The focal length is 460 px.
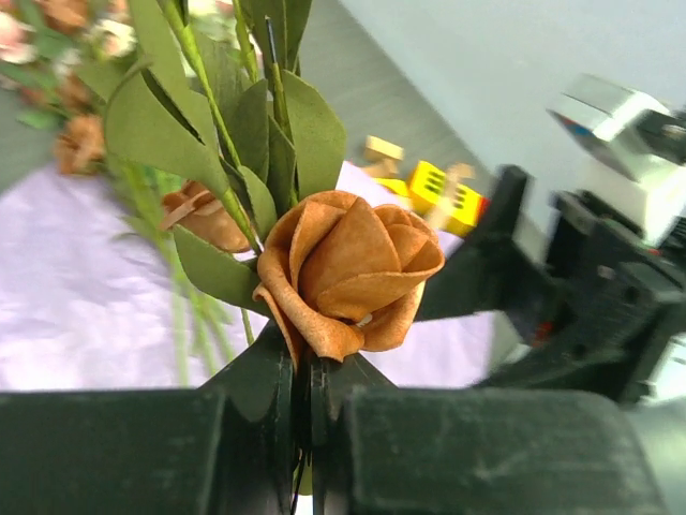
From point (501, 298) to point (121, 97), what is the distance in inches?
11.23

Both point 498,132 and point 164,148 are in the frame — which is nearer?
point 164,148

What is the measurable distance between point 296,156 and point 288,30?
0.032m

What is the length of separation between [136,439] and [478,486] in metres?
0.023

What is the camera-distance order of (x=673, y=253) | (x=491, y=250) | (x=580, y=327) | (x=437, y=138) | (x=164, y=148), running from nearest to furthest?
(x=164, y=148) → (x=580, y=327) → (x=673, y=253) → (x=491, y=250) → (x=437, y=138)

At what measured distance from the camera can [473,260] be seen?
299 millimetres

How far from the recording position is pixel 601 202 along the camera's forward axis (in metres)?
0.245

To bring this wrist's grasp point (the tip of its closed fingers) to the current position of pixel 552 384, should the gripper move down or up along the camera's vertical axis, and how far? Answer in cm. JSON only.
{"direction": "down", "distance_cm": 3.9}

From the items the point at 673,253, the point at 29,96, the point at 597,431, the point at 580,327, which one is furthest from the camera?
the point at 29,96

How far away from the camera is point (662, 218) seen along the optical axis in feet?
0.745

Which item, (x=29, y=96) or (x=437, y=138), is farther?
(x=437, y=138)

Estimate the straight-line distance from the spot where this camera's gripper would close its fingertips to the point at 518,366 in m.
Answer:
0.128

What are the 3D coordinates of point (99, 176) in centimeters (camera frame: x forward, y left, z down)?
(46.9, 25.7, -8.5)

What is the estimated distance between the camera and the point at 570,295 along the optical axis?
25.4cm

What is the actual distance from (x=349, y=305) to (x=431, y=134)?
2.297 ft

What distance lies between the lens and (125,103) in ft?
0.285

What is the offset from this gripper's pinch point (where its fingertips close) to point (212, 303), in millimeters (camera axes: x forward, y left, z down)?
(313, 119, 28)

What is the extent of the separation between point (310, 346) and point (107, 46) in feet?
1.571

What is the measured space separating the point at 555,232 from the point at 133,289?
0.367m

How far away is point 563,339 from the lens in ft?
0.720

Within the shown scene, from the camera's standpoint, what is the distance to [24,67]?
1.522ft

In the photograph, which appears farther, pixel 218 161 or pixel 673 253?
pixel 673 253

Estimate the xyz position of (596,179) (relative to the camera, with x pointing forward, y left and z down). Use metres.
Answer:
(0.242, -0.127, -0.039)

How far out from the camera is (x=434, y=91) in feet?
2.627

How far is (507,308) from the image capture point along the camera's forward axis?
12.50 inches

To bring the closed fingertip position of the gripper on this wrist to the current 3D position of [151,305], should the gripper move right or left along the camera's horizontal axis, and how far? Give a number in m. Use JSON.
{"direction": "left", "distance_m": 0.173}

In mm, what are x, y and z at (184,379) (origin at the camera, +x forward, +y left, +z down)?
(426, 150, 115)
